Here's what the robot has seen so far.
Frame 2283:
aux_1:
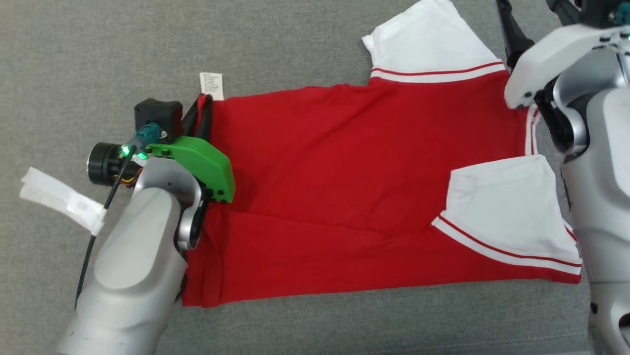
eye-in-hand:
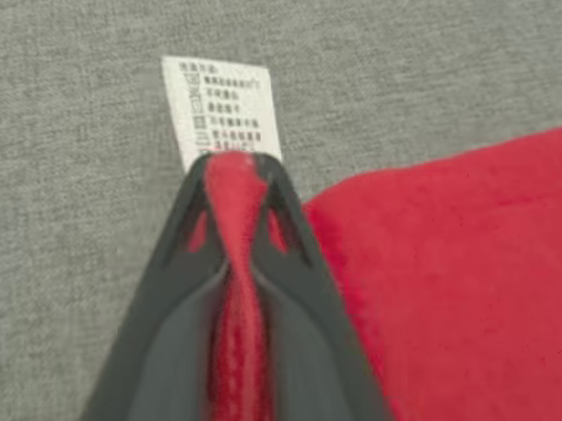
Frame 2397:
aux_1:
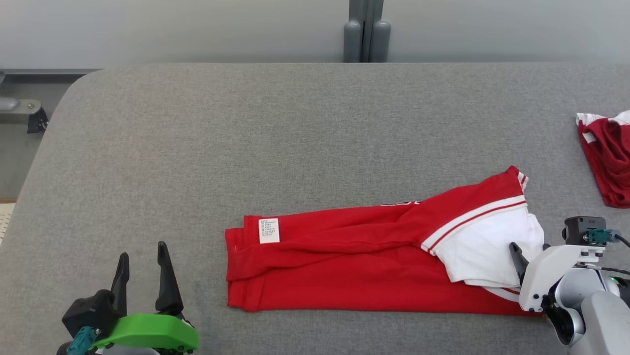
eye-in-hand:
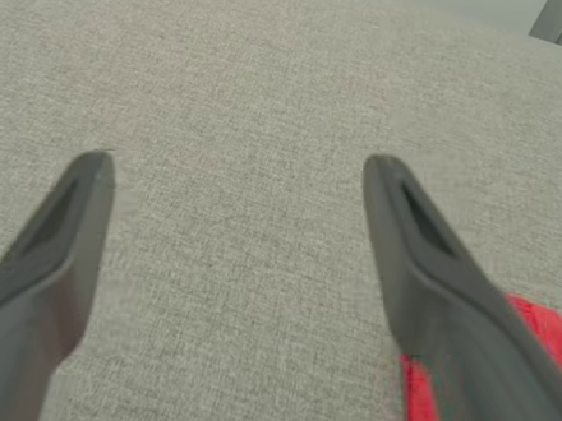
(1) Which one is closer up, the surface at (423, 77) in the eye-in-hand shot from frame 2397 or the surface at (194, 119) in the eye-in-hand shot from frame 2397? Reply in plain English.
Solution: The surface at (194, 119) in the eye-in-hand shot from frame 2397, I think.
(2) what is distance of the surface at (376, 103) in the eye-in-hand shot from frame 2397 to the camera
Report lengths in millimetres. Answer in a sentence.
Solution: The surface at (376, 103) in the eye-in-hand shot from frame 2397 sits about 314 millimetres away.
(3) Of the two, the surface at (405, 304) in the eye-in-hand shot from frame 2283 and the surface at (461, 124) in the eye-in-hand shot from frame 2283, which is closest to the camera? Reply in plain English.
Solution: The surface at (405, 304) in the eye-in-hand shot from frame 2283, it seems.
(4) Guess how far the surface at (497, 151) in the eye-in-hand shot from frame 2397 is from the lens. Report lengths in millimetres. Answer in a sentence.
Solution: That's 309 millimetres.
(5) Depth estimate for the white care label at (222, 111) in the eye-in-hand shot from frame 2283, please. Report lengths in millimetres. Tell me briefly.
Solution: 124 millimetres or so.
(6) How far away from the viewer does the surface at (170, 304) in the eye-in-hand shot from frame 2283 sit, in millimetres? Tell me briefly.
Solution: Maybe 75 millimetres.
